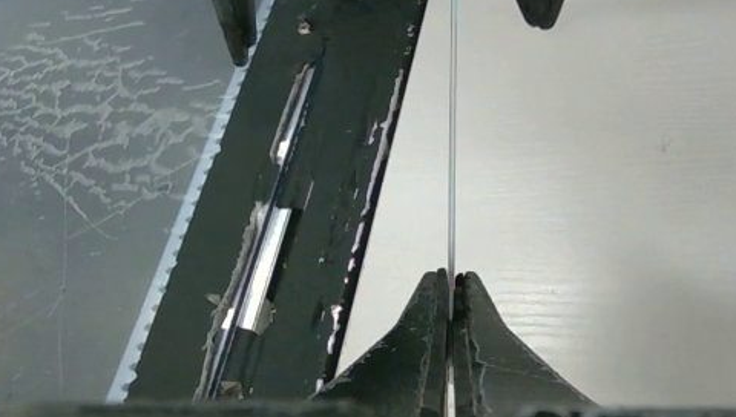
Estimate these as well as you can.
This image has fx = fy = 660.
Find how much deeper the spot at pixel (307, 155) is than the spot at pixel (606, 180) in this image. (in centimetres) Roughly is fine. 9 cm
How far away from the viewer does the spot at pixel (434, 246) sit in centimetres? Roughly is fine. 32 cm
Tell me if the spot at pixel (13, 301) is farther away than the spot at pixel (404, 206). yes
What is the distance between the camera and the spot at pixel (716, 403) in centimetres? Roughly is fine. 23 cm
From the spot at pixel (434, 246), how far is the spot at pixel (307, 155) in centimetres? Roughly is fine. 11 cm
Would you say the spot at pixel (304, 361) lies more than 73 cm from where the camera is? no
